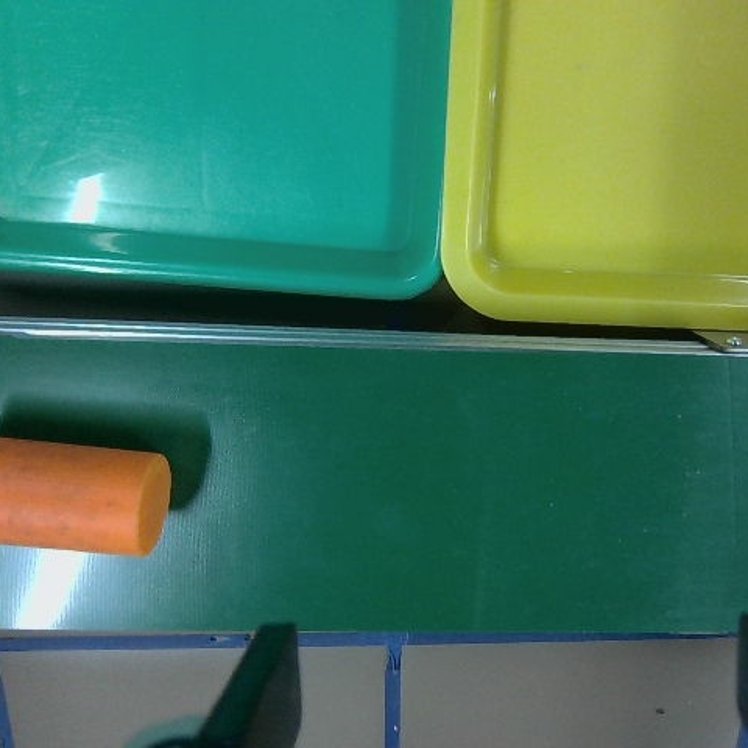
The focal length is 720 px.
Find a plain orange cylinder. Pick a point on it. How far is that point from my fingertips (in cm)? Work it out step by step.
Where the fingertips would meet: at (513, 635), depth ~ 16.0 cm
Plain orange cylinder: at (39, 494), depth ~ 29.8 cm
Ahead = object depth - fingertip depth = 29.8 - 16.0 = 13.8 cm
Right of the fingertips ~ -18.5 cm
Down from the fingertips ~ -0.8 cm
Straight-line distance = sqrt(ahead**2 + right**2 + down**2) = sqrt(13.8**2 + (-18.5)**2 + (-0.8)**2) = 23.1 cm
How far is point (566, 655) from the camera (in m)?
0.461
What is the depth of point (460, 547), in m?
0.352
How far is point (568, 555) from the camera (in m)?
0.357
